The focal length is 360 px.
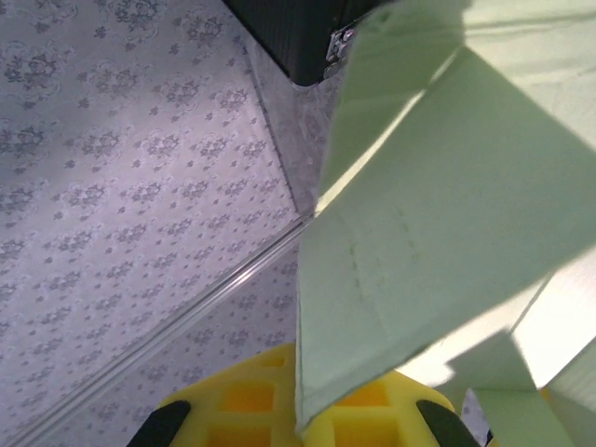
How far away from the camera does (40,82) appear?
0.396 meters

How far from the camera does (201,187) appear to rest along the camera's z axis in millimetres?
651

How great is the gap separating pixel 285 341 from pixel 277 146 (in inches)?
17.10

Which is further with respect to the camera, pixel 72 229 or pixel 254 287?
pixel 254 287

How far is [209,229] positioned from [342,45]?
0.571m

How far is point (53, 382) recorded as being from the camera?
2.455 ft

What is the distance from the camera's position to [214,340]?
0.846 meters

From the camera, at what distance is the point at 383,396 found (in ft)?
0.219

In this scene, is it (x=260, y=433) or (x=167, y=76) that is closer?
(x=260, y=433)

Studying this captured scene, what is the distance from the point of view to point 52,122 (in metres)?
0.429

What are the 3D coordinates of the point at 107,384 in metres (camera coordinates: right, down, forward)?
(-0.442, 0.369, 0.830)

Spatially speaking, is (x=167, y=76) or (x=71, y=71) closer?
(x=71, y=71)

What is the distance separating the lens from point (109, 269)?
0.641 metres

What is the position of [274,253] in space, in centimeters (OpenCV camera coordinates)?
(-6.3, 7.5, 91.6)

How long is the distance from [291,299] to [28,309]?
1.666ft

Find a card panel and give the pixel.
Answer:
[419, 242]

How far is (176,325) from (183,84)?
57.9 centimetres

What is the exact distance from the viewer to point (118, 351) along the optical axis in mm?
824
